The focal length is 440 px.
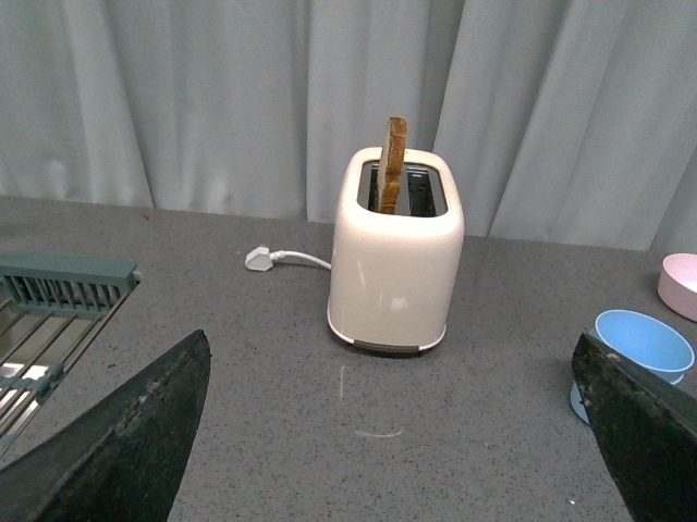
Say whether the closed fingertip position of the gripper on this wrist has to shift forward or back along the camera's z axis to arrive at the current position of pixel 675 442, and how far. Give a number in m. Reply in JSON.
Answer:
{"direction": "back", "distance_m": 0.031}

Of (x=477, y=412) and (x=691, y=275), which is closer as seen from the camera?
(x=477, y=412)

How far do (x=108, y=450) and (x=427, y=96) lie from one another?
64.3cm

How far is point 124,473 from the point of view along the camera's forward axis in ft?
0.223

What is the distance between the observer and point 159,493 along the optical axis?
0.259 feet

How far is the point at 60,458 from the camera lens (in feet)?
0.204

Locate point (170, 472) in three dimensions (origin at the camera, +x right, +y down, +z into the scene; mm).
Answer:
(-34, 39, 82)

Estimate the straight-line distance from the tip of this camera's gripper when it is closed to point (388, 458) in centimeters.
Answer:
31.8

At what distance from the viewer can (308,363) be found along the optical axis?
0.470 metres

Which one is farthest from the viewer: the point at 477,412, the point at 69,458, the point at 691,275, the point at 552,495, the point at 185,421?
the point at 691,275

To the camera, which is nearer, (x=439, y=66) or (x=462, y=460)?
(x=462, y=460)

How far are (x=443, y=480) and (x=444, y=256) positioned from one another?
19.7 cm

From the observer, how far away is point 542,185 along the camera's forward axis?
2.141 ft

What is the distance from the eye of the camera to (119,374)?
0.444m

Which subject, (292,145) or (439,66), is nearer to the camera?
(439,66)

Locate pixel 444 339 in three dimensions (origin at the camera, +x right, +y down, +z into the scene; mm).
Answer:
(114, 86, 514)

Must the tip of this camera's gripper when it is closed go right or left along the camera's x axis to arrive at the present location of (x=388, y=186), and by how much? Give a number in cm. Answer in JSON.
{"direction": "right", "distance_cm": 2.7}

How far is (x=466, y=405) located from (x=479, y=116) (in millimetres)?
399

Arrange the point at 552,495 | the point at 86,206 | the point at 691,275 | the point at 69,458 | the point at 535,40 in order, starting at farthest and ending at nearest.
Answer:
the point at 86,206 > the point at 691,275 > the point at 535,40 > the point at 552,495 > the point at 69,458

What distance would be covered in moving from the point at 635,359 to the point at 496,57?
1.334 ft

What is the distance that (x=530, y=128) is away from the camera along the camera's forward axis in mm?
598

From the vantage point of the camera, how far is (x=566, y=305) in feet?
1.917

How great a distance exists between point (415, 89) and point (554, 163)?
0.230 metres

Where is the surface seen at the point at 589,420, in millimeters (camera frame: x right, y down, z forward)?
(52, 33, 93)

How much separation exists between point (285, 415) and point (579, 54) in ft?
1.830

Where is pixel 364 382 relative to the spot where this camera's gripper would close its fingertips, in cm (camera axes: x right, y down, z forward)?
(0.7, 10.1, 35.1)

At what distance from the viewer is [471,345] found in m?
0.507
